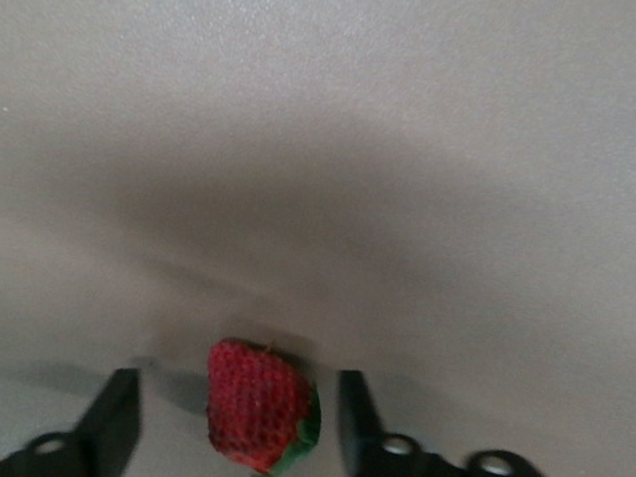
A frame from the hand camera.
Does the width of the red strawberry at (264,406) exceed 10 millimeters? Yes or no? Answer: Yes.
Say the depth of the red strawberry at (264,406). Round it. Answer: ~14 centimeters.
